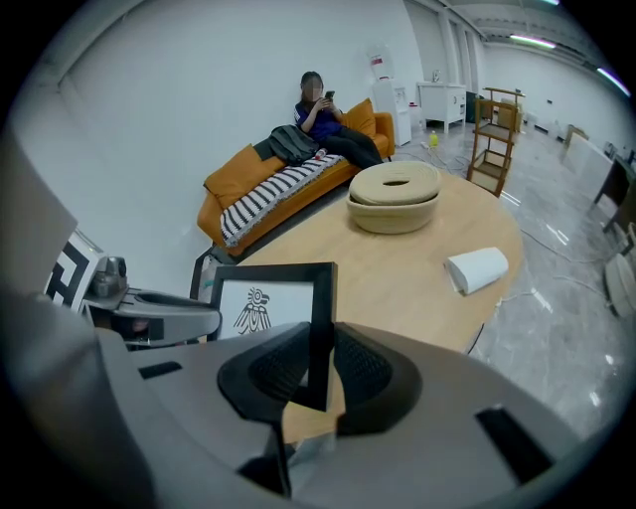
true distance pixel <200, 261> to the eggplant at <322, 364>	No eggplant in this image.
pixel <360, 332> observed depth	3.5 in.
depth to the orange sofa	42.2 in.
seated person position in the image	<328, 125>
